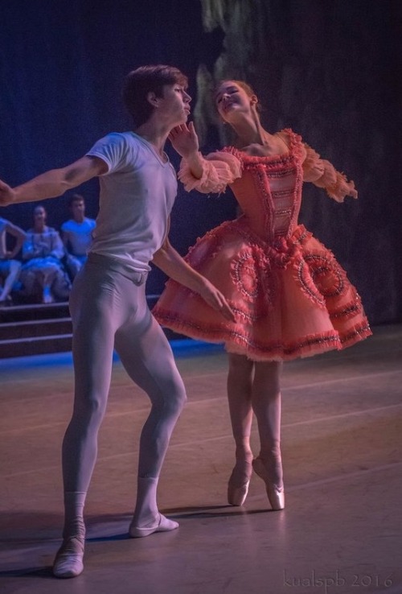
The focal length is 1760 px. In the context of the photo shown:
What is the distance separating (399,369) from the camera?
11864 mm

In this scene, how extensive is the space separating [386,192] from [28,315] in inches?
182

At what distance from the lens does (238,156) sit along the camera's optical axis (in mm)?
6083

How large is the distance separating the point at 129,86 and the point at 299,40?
1251 centimetres

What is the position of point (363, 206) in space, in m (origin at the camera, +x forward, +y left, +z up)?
(18.43, -1.71, 0.95)

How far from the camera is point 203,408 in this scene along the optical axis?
9.66 metres

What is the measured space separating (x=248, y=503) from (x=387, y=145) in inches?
503

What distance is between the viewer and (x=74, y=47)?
697 inches

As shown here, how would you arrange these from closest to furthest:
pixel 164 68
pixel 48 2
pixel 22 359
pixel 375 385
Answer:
pixel 164 68 → pixel 375 385 → pixel 22 359 → pixel 48 2

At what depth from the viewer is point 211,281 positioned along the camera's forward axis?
234 inches

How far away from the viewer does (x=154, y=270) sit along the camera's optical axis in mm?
18035

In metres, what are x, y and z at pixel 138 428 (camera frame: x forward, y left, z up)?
(8.79, 0.31, -0.66)

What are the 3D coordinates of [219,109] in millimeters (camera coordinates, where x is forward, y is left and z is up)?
(6209, -67, 660)

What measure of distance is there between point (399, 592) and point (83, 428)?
1056 millimetres

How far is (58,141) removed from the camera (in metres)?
18.1

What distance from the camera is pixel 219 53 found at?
1742 cm

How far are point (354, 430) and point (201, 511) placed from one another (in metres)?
2.46

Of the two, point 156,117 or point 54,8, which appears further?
point 54,8

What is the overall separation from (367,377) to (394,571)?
666 centimetres

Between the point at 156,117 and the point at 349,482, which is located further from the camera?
the point at 349,482

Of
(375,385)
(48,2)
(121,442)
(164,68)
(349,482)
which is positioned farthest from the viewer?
(48,2)

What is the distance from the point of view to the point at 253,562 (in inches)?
191

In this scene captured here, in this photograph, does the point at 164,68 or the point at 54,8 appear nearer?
the point at 164,68
